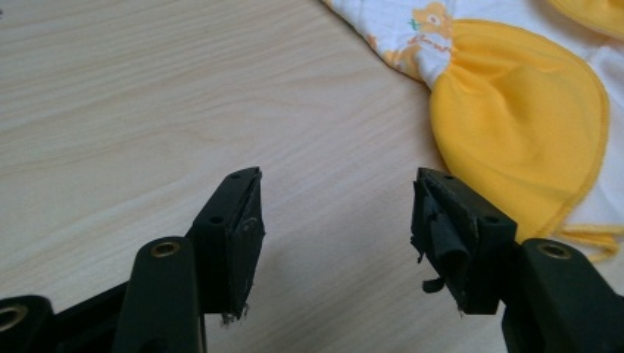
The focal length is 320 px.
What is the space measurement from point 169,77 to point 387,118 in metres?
0.113

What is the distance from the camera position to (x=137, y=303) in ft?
0.172

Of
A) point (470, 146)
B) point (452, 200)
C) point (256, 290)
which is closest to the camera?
point (452, 200)

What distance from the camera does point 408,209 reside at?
133 mm

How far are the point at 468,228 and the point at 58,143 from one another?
0.167 metres

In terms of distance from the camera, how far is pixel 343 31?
0.189 metres

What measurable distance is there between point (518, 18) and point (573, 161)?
11.2cm

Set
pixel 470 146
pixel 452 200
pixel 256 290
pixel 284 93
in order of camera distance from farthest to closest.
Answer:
pixel 284 93 → pixel 470 146 → pixel 256 290 → pixel 452 200

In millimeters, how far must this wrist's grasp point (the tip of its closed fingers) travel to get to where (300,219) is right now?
23

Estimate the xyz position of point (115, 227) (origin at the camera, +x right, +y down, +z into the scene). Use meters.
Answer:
(-0.077, 0.020, 0.124)

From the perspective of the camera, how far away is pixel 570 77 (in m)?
0.159

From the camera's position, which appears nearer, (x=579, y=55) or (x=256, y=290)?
(x=256, y=290)

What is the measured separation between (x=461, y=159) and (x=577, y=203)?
5.4 centimetres

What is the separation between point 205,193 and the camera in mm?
133

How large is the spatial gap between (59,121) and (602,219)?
24.5cm

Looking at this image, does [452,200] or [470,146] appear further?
[470,146]

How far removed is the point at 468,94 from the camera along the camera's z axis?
0.157 meters

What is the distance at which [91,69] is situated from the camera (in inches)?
6.47

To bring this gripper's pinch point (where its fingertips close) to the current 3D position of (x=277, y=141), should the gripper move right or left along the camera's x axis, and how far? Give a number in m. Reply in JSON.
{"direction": "left", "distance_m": 0.026}

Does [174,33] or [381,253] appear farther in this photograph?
[174,33]

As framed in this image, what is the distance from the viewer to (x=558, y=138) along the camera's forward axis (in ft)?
0.461

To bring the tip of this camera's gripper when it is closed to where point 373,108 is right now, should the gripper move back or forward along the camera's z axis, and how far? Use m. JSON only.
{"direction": "forward", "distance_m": 0.047}

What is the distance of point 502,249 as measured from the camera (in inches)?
2.72

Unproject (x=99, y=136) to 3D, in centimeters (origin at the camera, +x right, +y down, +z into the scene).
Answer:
(-9.7, -1.9, 14.4)

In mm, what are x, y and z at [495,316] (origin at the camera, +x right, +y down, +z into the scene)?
(65, 50, 112)

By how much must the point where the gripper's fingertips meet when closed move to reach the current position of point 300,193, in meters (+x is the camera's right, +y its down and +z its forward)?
(-0.014, 0.000, 0.021)

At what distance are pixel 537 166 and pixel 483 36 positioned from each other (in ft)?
0.274
